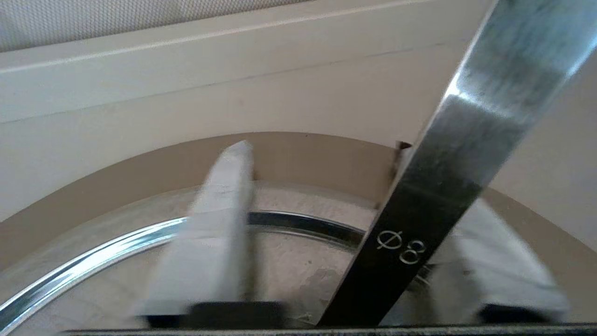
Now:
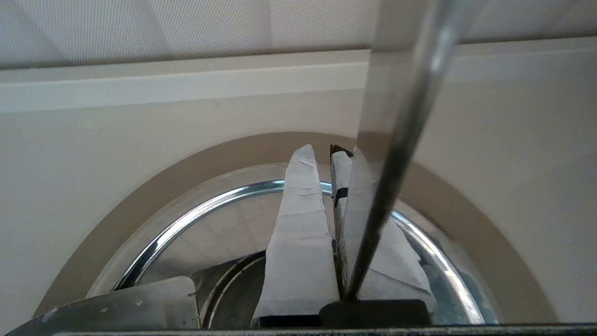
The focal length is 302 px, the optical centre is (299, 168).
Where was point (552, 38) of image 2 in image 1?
out of view
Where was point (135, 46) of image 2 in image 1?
out of view
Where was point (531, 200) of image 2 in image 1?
out of view
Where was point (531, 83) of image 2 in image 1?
out of view
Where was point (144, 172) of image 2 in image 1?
out of view
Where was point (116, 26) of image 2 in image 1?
out of view
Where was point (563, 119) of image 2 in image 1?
out of view
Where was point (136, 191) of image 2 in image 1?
out of view
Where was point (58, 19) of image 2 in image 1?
out of view
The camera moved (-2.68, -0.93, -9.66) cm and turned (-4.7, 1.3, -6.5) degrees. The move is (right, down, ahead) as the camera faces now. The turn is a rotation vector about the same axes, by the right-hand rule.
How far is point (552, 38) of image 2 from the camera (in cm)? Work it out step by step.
Match in image 1: out of view, so can't triangulate
Depth ≈ 25.9 cm
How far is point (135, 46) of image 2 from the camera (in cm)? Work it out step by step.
Match in image 1: out of view, so can't triangulate
Depth ≈ 22.0 cm
